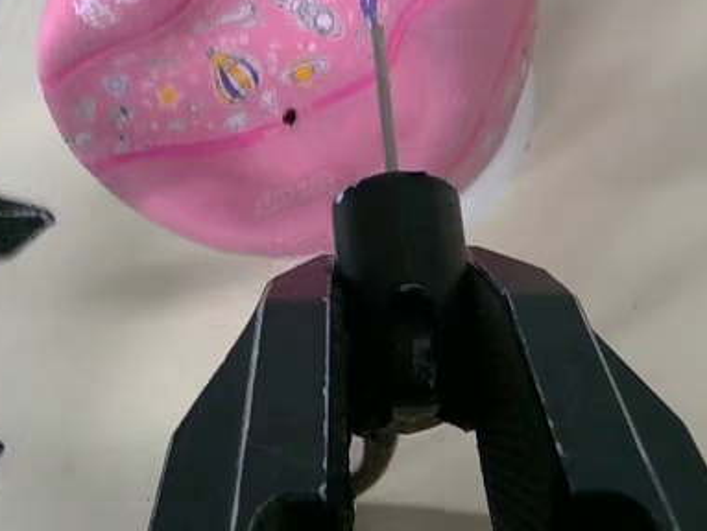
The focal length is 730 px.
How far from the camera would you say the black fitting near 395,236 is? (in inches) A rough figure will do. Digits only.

4

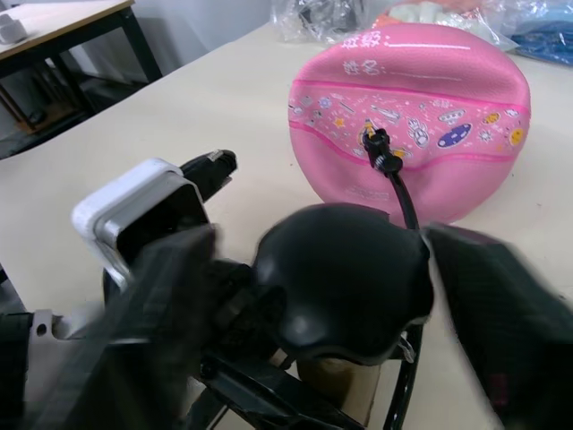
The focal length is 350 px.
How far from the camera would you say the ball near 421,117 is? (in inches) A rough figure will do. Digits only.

10

